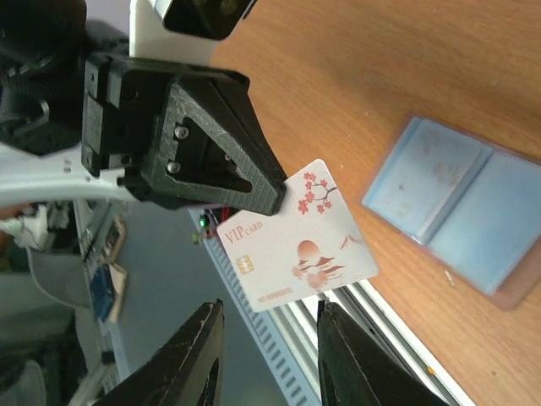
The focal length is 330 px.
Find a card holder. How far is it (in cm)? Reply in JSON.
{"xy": [461, 194], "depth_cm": 26.4}
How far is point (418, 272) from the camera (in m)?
0.289
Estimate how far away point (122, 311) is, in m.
0.698
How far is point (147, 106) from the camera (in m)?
0.162
